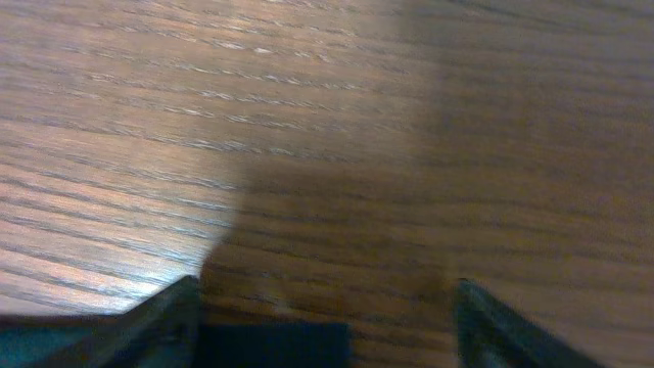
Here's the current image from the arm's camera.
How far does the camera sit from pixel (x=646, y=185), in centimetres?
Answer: 10.3 centimetres.
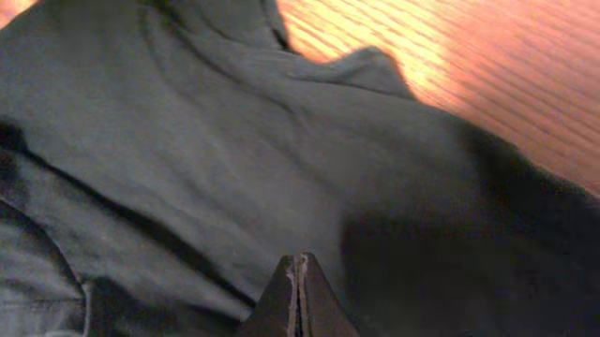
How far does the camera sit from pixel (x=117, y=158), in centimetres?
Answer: 16.2 centimetres.
